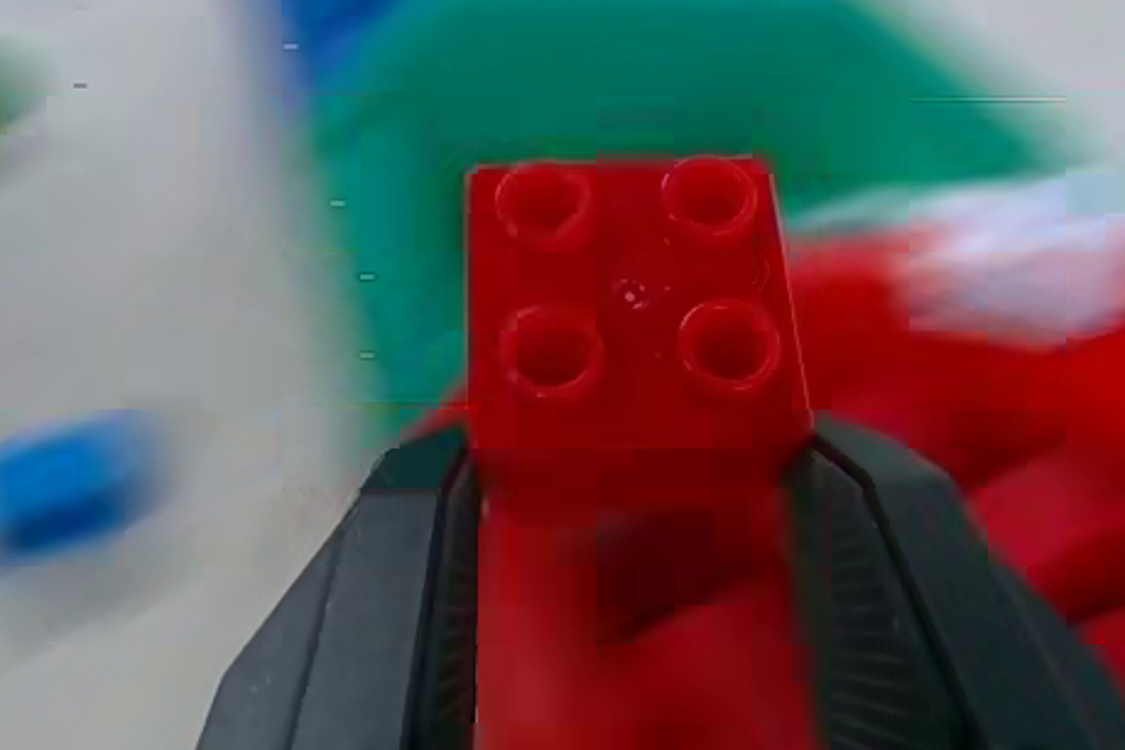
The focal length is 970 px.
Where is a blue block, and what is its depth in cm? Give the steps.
Position in the image: (69, 486)
Edge pixels: (47, 432), (77, 546)
Apparent size = √((77 - 47)² + (546 - 432)²) = 118 px
Real size ≈ 2.5 cm
Distance = focal length × real size / apparent size = 970 × 2.5 / 118 = 20.6 cm
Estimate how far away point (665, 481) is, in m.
0.093
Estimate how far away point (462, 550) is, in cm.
7.6
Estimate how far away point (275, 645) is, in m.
0.065
